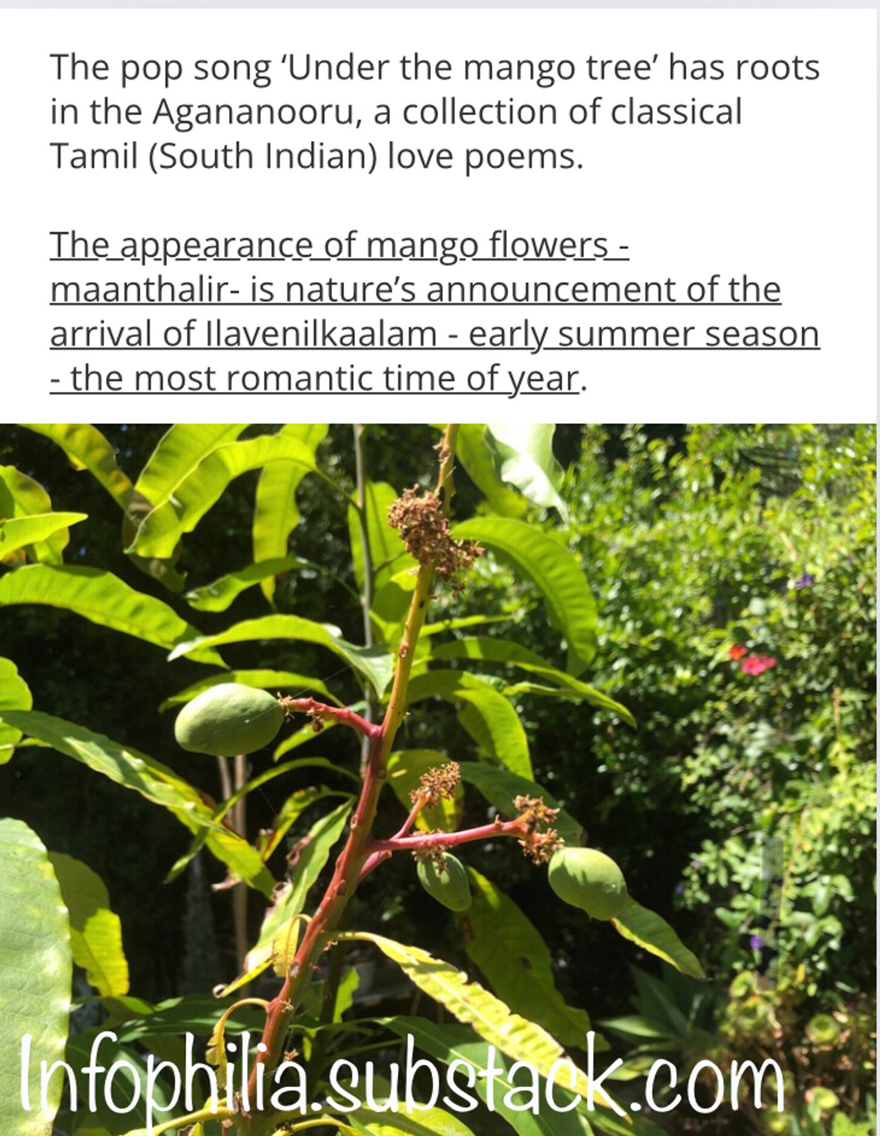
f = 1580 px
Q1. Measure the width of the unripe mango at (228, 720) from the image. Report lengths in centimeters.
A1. Approximately 3.2 centimetres.

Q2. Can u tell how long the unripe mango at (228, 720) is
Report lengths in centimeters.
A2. Best guess, 4.9 centimetres.

